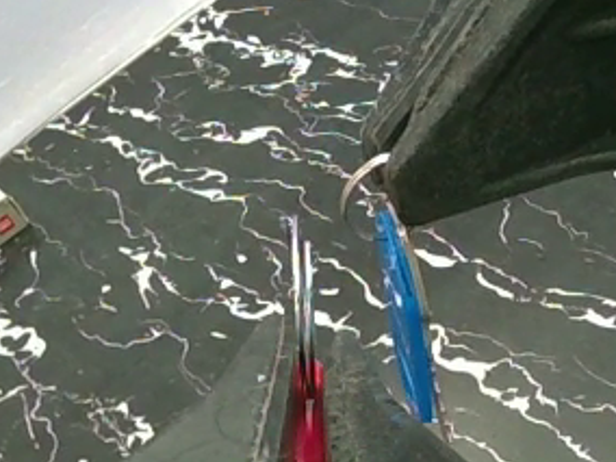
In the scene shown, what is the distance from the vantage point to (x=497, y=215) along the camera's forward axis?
20.02 inches

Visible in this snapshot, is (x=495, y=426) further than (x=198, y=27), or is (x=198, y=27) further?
(x=198, y=27)

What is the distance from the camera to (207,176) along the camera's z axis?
60.0 cm

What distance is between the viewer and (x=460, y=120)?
120mm

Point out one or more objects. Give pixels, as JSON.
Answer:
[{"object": "keyring strap", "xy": [309, 460]}, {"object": "key", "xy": [398, 309]}]

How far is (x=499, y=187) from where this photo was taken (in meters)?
0.129

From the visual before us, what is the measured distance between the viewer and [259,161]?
598 mm

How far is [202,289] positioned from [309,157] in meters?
0.126

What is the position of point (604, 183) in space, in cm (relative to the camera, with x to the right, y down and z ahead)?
(17.7, -2.8, 50.5)

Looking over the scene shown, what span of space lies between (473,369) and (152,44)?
0.446 metres

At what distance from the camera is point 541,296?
46.0 cm

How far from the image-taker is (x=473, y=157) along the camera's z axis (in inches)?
4.89

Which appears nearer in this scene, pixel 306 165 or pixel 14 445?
pixel 14 445

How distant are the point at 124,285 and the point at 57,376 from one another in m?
0.072

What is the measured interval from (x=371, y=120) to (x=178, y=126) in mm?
528

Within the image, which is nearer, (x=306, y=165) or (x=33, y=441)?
(x=33, y=441)

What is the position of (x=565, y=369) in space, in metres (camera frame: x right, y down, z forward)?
(0.129, 0.070, 0.424)

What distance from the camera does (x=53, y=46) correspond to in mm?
714
